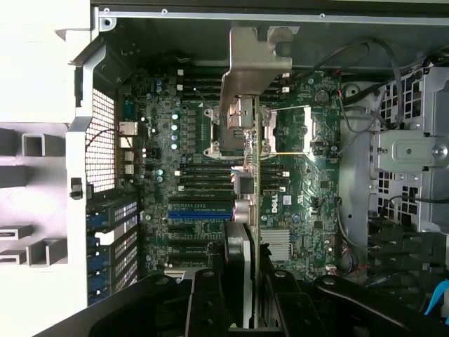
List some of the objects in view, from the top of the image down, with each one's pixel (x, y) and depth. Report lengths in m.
black cable: [347, 46]; 0.304 m
black cable: [396, 68]; 0.310 m
black cable: [358, 97]; 0.406 m
green motherboard: [182, 163]; 0.378 m
black cable: [444, 200]; 0.319 m
black cable: [377, 281]; 0.331 m
blue cable: [435, 294]; 0.318 m

